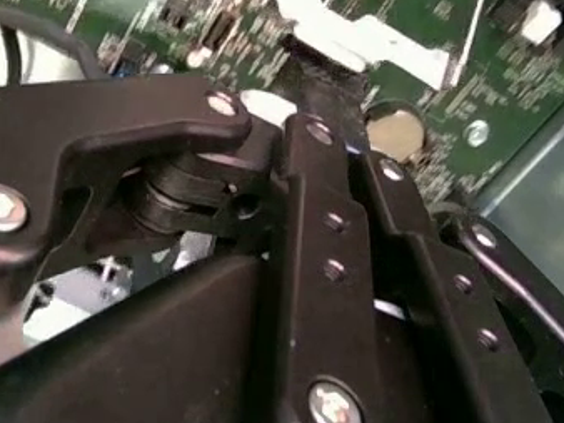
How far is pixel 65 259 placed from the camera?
3.83 inches

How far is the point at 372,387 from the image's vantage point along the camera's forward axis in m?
0.070

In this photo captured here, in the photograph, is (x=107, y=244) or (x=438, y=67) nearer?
(x=107, y=244)

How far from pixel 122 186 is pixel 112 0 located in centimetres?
9.7

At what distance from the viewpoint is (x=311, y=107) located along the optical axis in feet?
0.460

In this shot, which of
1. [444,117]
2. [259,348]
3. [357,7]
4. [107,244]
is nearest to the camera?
[259,348]

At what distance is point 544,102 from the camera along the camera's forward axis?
0.207 metres

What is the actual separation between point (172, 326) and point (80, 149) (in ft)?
0.093

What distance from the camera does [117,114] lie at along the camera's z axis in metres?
0.096

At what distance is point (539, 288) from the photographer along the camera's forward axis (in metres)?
0.117

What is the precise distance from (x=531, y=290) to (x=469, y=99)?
0.342 ft

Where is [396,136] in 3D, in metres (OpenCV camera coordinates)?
(0.035, -0.024, 0.206)

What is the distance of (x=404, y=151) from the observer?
210mm

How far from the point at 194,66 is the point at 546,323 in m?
0.118

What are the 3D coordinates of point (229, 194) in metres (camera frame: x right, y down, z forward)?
(-0.009, -0.003, 0.113)

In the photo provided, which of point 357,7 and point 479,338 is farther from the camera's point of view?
point 357,7

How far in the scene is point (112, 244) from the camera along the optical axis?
10.4 centimetres

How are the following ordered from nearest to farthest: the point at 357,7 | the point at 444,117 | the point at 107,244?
the point at 107,244
the point at 357,7
the point at 444,117

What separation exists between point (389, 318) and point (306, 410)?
3.6cm

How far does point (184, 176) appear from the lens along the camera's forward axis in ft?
0.354

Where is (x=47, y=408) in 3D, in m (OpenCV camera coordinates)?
(-0.020, 0.017, 0.058)

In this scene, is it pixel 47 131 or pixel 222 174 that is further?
pixel 222 174

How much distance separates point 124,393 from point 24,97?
0.149ft
